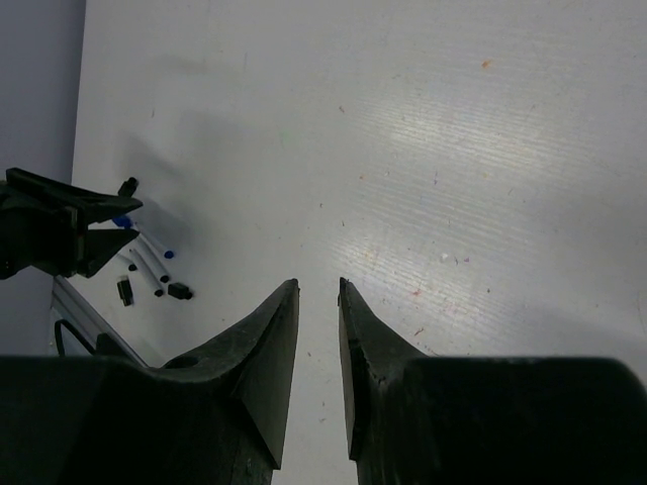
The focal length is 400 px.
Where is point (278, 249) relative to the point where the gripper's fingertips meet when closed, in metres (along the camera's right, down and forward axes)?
(-0.042, -0.011, 0.205)

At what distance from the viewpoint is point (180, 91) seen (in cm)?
43.3

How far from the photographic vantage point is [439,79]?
25.7 centimetres

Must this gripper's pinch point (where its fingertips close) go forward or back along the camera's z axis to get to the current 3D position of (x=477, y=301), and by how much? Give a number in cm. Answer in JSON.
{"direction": "forward", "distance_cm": 10.1}

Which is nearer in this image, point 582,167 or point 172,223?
point 582,167

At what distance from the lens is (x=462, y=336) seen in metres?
0.257

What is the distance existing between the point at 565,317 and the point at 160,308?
43.0 centimetres

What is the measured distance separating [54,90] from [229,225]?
423mm

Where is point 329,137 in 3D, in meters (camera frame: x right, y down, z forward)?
(-0.002, -0.081, 0.313)

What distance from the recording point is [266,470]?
9.7cm

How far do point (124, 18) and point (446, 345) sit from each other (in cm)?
53.9

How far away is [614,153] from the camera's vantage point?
20.3 centimetres

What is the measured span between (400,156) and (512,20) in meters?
0.102

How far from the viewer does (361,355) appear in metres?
0.083

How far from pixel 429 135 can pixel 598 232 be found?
115mm

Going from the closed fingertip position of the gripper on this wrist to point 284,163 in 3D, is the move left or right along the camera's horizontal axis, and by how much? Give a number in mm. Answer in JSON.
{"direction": "left", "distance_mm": 35}

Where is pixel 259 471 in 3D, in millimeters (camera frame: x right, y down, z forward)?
(-16, 52, 88)

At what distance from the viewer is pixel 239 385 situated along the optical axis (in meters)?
0.068

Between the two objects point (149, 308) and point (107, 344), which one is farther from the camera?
point (107, 344)

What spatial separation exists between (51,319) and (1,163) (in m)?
0.289

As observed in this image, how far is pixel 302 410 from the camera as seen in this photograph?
0.347 metres

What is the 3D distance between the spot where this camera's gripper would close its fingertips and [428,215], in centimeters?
14.2

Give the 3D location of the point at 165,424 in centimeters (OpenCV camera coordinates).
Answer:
(-2.0, 2.2, 4.6)

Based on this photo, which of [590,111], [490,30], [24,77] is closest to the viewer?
[590,111]

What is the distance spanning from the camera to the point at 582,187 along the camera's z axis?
0.212 m

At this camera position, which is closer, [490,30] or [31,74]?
[490,30]

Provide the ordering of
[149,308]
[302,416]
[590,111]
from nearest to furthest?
1. [590,111]
2. [302,416]
3. [149,308]
